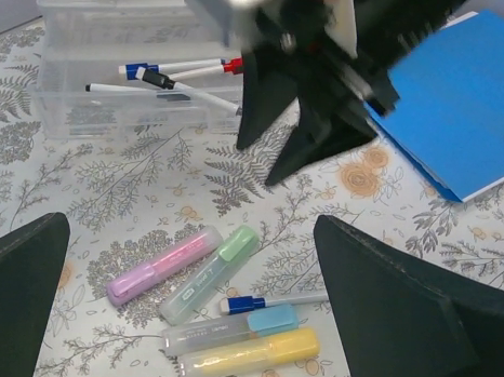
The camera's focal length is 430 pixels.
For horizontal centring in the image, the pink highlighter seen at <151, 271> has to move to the right.
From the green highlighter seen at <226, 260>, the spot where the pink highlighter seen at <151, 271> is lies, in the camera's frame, 6.8 cm left, 0.8 cm down and 0.8 cm back.
